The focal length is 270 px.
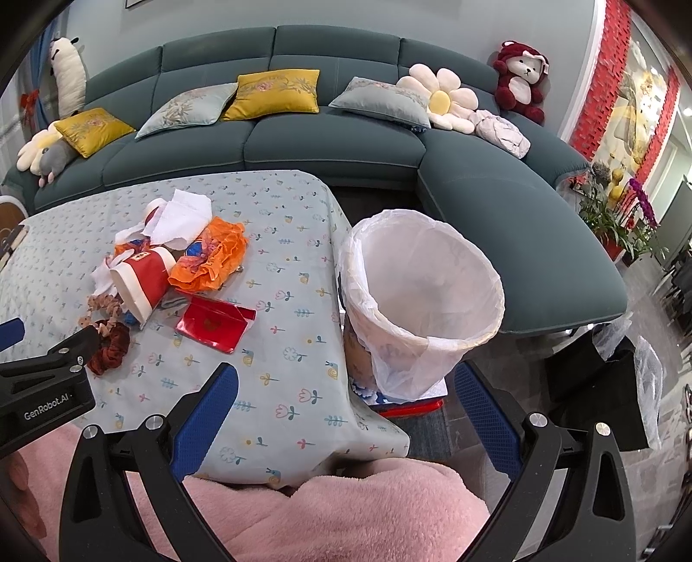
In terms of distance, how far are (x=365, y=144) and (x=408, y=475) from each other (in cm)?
100.6

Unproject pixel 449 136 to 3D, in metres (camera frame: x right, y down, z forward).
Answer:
(0.468, -0.708, 1.023)

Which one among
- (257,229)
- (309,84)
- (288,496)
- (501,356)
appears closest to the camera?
(288,496)

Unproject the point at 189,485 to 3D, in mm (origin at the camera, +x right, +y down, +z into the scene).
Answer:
(-154, 190, 176)

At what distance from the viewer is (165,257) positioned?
0.292m

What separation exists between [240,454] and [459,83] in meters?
1.823

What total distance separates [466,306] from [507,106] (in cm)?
165.5

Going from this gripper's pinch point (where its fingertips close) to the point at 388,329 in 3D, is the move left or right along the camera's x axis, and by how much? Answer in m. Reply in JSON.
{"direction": "right", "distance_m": 0.044}

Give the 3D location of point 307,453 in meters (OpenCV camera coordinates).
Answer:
(-0.039, 0.161, 0.229)

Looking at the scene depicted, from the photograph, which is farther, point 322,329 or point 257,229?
point 257,229

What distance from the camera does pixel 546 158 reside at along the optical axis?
1.022 metres

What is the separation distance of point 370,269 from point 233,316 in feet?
0.850

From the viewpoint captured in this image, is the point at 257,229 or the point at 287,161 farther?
the point at 287,161

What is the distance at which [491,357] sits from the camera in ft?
2.722

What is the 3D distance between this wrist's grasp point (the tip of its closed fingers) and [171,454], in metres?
0.092

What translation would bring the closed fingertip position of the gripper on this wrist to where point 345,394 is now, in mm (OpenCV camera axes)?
(-3, 76, 148)

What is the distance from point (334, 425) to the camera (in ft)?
0.823

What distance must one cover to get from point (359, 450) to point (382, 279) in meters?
0.327

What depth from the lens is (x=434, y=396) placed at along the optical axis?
0.524 metres

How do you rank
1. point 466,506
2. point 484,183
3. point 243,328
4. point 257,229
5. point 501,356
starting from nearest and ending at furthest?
point 466,506
point 243,328
point 257,229
point 484,183
point 501,356

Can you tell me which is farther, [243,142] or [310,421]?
[243,142]

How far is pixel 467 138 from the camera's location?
1079 mm

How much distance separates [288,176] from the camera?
0.542 m

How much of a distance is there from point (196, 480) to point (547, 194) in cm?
128.7

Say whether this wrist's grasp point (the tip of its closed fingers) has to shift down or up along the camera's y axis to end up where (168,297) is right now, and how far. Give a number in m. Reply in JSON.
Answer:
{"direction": "up", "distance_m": 0.028}

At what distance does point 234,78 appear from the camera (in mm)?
996

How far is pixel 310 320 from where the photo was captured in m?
0.324
